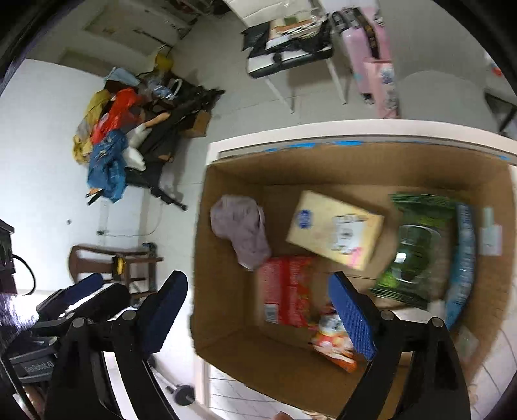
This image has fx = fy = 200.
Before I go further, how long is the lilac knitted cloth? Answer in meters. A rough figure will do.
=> 0.10 metres.
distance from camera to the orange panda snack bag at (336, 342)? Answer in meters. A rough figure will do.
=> 0.18 metres.
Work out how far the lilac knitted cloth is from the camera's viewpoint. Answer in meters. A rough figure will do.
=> 0.23 metres.
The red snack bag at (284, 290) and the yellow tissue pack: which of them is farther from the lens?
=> The red snack bag.
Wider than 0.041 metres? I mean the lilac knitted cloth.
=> Yes.
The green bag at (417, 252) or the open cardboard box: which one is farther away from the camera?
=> The open cardboard box.
